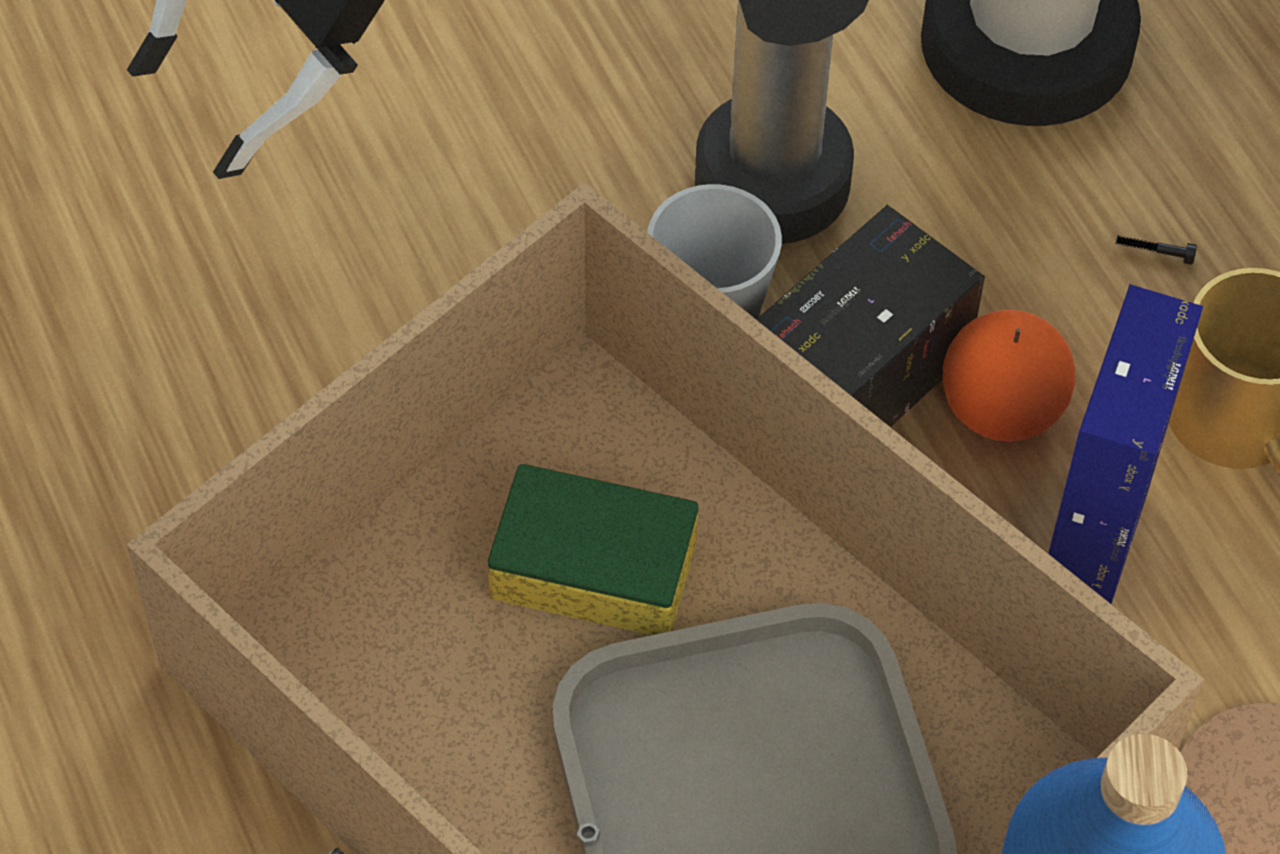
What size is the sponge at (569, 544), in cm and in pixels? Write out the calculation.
Actual size: about 9.8 cm
Edges: (497, 529), (688, 571)
Size in pixels = sqrt((688 - 497)^2 + (571 - 529)^2) = 196 px
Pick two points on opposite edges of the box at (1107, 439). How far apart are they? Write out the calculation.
Actual size: about 3.8 cm
Edges: (1079, 431), (1158, 455)
Size in pixels = sqrt((1158 - 1079)^2 + (455 - 431)^2) = 83 px
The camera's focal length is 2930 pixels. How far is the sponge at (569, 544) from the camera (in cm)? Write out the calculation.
Depth = focal length * actual size / size in pixels = 2930 * 9.8 / 196 = 146.5 cm
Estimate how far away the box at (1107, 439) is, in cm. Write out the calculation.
Depth = focal length * actual size / size in pixels = 2930 * 3.8 / 83 = 134.1 cm
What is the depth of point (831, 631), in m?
1.471
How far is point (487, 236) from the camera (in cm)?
161.1
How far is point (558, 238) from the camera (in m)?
1.478
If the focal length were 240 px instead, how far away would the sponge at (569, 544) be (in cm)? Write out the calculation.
Depth = focal length * actual size / size in pixels = 240 * 9.8 / 196 = 12.0 cm
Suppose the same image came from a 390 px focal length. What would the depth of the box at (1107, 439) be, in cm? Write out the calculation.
Depth = focal length * actual size / size in pixels = 390 * 3.8 / 83 = 17.9 cm
